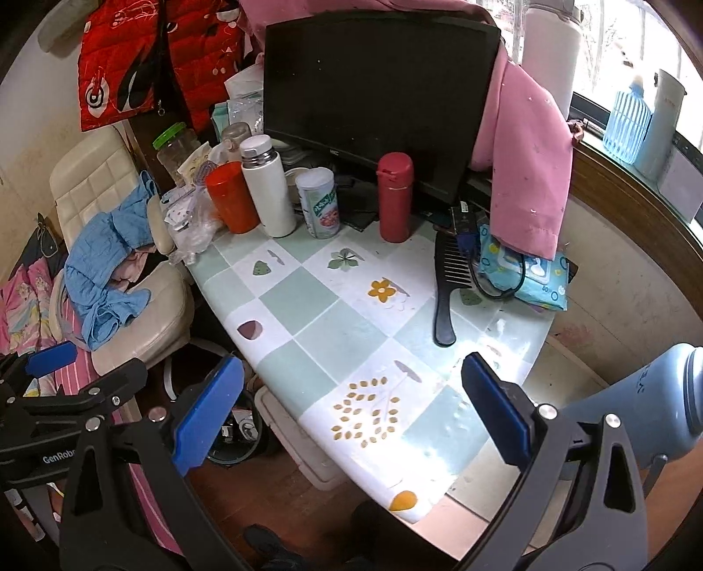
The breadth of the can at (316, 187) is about 6.2cm.
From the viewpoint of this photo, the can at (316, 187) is 41.8cm away.
